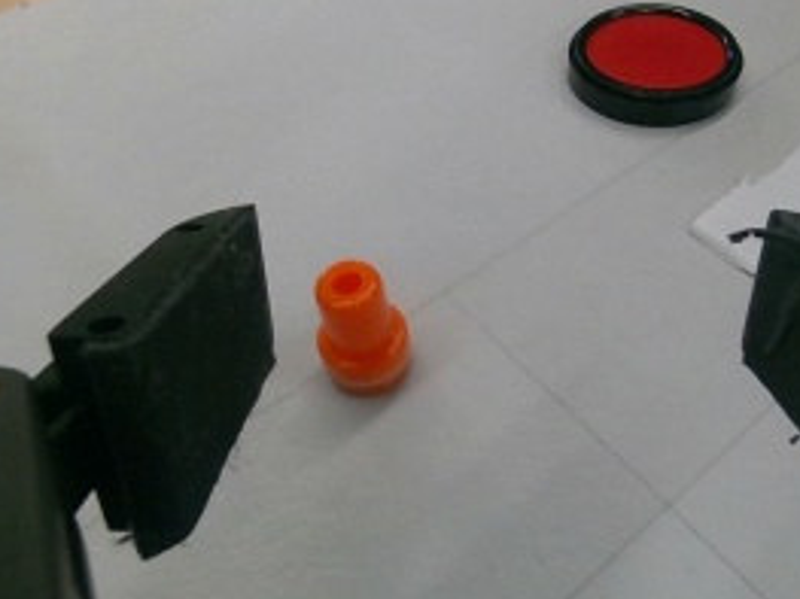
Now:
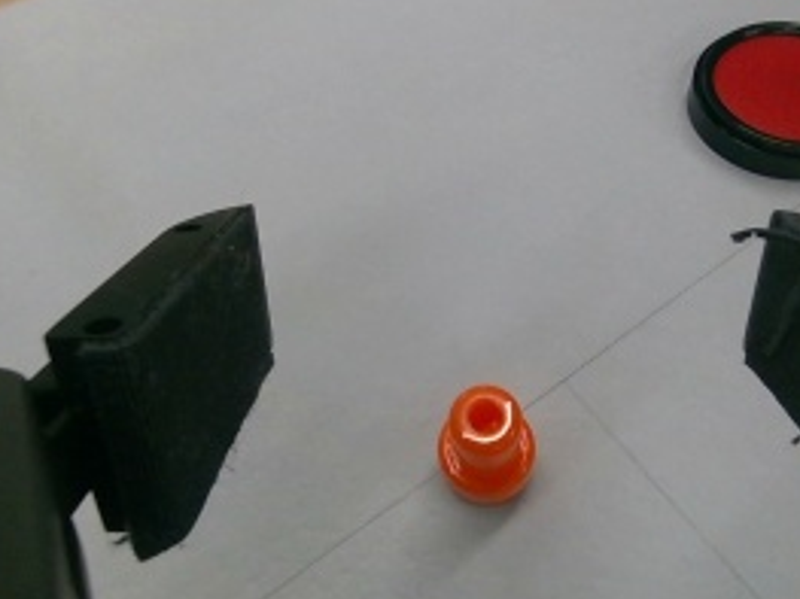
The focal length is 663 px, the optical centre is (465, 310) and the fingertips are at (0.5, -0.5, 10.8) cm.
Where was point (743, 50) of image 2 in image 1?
[611, 27]
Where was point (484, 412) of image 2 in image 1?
[347, 281]
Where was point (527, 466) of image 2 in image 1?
[401, 349]
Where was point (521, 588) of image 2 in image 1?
[396, 464]
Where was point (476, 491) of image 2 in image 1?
[349, 372]
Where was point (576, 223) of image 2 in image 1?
[464, 168]
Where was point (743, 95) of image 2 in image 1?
[613, 61]
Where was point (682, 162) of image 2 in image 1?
[561, 118]
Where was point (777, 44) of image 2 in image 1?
[639, 20]
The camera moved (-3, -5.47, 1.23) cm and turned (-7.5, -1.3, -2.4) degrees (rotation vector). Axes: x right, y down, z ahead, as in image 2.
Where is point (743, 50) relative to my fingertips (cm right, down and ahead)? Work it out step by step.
In image 1: (611, 27)
Lens distortion: small
Corrected for the turn = (611, 27) rotated by (7.5, 1.3, 2.4) degrees = (652, -77)
Disparity in y = -77 - 50 = -127 px
Pixels from centre = -77 - 310 = -387 px
Depth = (focal length × move down - pixels from centre × move ahead) / disparity = (663 × (-5.47) - (-387) × 1.23) / (-127) = (-3626.61 - (-476.01)) / (-127) = -3150.6 / (-127) = 24.8 cm
Right of the camera = (x - centre x) × depth / focal length = (743 - 465) × 24.8 / 663 = 10.4 cm
Down from the camera = (y - centre y) × depth / focal length = (50 - 310) × 24.8 / 663 = -9.7 cm
Offset = (right, down, depth) - fingertips = (10.4, -9.7, 24.8) - (0.5, -0.5, 10.8) = (9.9, -9.2, 14.0) cm
Between the fingers? no
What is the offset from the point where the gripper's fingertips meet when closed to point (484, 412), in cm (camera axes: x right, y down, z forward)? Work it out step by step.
In image 1: (347, 281)
Lens distortion: small
Corrected for the turn = (347, 281) rotated by (7.5, 1.3, 2.4) degrees = (364, 189)
Disparity in y = 189 - 412 = -223 px
Pixels from centre = 189 - 310 = -121 px
Depth = (focal length × move down - pixels from centre × move ahead) / disparity = (663 × (-5.47) - (-121) × 1.23) / (-223) = (-3626.61 - (-148.83)) / (-223) = -3477.78 / (-223) = 15.6 cm
Right of the camera = (x - centre x) × depth / focal length = (484 - 465) × 15.6 / 663 = 0.4 cm
Down from the camera = (y - centre y) × depth / focal length = (412 - 310) × 15.6 / 663 = 2.4 cm
Offset = (right, down, depth) - fingertips = (0.4, 2.4, 15.6) - (0.5, -0.5, 10.8) = (-0.1, 2.9, 4.8) cm
Between the fingers? no
